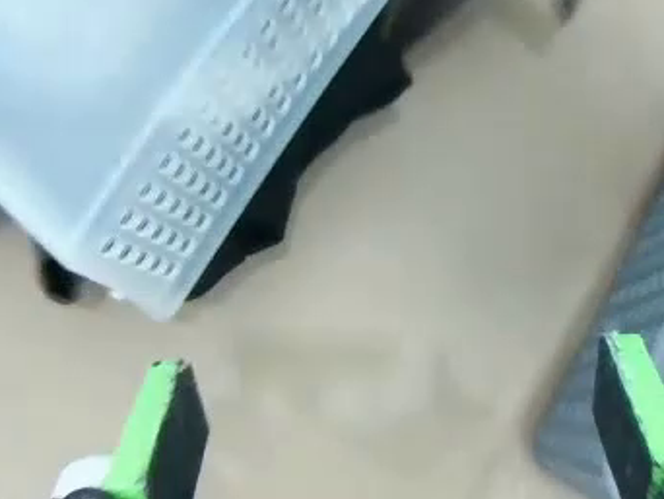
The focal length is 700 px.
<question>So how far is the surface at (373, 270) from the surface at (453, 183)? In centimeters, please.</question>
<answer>6.7 cm.</answer>
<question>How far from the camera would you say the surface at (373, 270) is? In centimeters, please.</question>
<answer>37.7 cm.</answer>
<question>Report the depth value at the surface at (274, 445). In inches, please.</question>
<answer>14.1 in.</answer>
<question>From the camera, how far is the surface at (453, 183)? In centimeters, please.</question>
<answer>38.8 cm.</answer>
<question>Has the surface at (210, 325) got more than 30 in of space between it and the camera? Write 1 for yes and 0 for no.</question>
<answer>0</answer>
